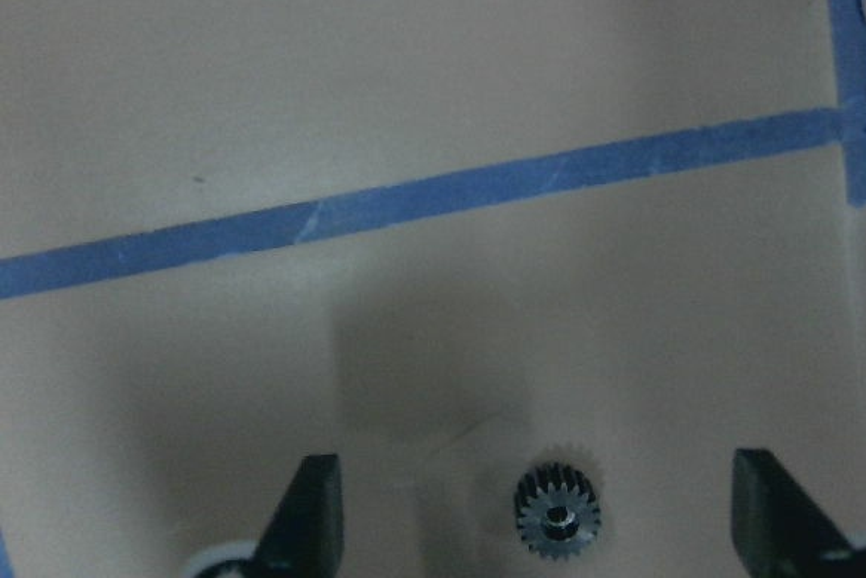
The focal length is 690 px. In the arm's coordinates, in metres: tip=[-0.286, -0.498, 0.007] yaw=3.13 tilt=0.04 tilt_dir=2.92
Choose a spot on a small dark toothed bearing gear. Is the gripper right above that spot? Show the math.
Small dark toothed bearing gear: at (556, 513)
Spot straight below the gripper: (524, 431)
Offset right in the image ≈ 0.007 m
Offset up in the image ≈ -0.021 m
Image right, in the arm's axes = (cos(yaw), sin(yaw)) = (cos(3.13), sin(3.13)) = (-1.000, 0.012)
Image up, in the arm's axes = (-sin(yaw), cos(yaw)) = (-0.012, -1.000)
Move = offset right · image right + offset up · image up = 0.007 · (-1.000, 0.012) + (-0.021) · (-0.012, -1.000) = (-0.007, 0.021) m
Target = tip + move = (-0.286, -0.498) + (-0.007, 0.021) = (-0.293, -0.477) m
Distance to move = √((-0.007)² + 0.021²) = 0.022 m
Lined up (within 0.02 m)? 0.022 ≥ 0.02, so no
